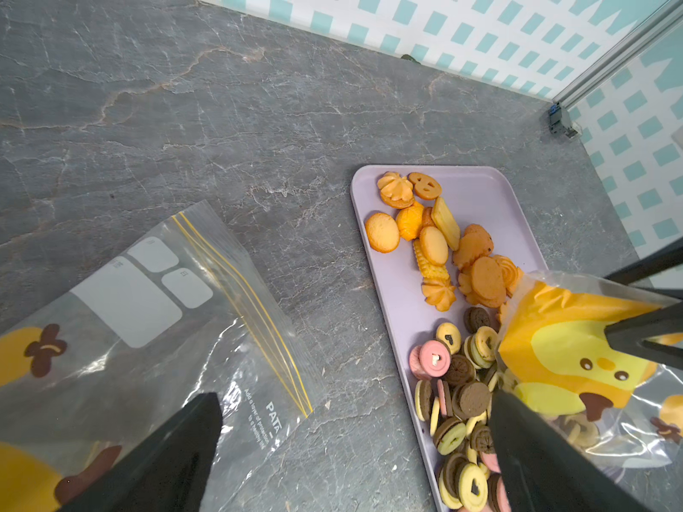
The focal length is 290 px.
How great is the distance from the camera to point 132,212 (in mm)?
235

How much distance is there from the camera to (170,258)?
0.190m

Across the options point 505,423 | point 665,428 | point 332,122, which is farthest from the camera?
point 332,122

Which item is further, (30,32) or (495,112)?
(495,112)

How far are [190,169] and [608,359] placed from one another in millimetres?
354

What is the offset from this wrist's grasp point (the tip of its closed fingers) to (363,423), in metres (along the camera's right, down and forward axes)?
(0.015, 0.085, 0.150)

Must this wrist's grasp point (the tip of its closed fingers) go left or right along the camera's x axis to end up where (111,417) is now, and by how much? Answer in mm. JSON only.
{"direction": "left", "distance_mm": 109}

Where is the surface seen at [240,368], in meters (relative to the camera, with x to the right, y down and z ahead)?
(-0.066, 0.069, 0.194)

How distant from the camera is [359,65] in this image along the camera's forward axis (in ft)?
1.309

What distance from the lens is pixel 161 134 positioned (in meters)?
0.264

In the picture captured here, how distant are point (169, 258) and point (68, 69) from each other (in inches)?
8.10

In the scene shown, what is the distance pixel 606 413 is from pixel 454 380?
10.8cm

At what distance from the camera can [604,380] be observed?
0.195 m

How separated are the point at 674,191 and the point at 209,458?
2.617 feet

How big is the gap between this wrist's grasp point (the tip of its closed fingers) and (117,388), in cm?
11.8

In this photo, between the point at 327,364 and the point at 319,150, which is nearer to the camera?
the point at 327,364

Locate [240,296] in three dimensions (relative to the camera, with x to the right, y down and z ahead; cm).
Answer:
(-7.0, 2.6, 20.4)

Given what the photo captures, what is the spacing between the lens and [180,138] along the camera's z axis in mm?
269

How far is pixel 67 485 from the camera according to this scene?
4.97 inches

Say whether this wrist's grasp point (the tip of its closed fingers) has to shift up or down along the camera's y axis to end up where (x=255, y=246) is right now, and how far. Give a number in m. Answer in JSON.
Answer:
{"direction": "up", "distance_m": 0.056}

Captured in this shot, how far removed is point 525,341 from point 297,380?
0.586ft

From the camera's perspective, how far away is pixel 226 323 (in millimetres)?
186

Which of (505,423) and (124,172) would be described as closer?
(505,423)

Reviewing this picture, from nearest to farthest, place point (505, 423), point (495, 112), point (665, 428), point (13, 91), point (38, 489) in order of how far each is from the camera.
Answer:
1. point (505, 423)
2. point (38, 489)
3. point (665, 428)
4. point (13, 91)
5. point (495, 112)

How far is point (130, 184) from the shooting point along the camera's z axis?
9.47 inches

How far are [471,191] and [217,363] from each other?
1.209ft

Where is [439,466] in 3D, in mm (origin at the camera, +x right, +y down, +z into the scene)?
(86, 173, 253)
